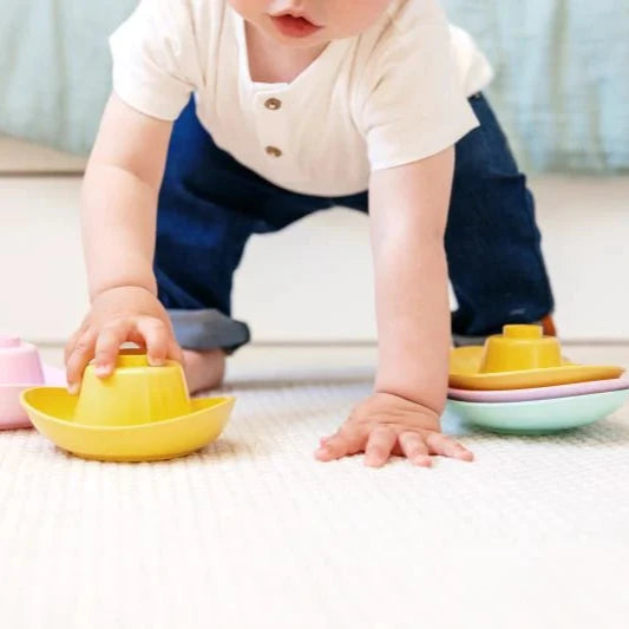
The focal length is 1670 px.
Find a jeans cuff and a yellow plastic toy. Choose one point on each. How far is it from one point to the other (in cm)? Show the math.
Jeans cuff: pixel (208, 331), depth ≈ 128.4 cm
Yellow plastic toy: pixel (128, 414), depth ≈ 95.1 cm
Offset across the image ≈ 5.1 cm
Depth offset = 128.4 - 95.1 = 33.3 cm
Distance = sqrt(offset across the image^2 + depth offset^2) = sqrt(5.1^2 + 33.3^2) = 33.7 cm
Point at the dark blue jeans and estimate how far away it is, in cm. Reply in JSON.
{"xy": [261, 208], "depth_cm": 130.9}
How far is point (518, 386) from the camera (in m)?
1.015
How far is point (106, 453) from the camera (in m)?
0.947
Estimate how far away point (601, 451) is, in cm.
98.8
